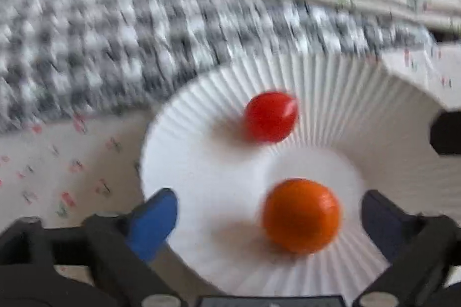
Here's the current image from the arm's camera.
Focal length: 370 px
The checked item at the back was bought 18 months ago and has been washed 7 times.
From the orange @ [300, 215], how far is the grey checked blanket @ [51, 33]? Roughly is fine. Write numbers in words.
Eleven inches.
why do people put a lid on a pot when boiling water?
It keeps the heat in so the water boils faster.
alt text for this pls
Red and orange round produce in a white dish
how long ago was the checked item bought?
18 months ago
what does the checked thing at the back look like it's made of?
It looks like woven fabric.
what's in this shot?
A gripper reaches over a white ridged dish holding a small red tomato-like item and an orange fruit, with checked and patterned cloth around it.
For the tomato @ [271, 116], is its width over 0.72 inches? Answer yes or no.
Yes.
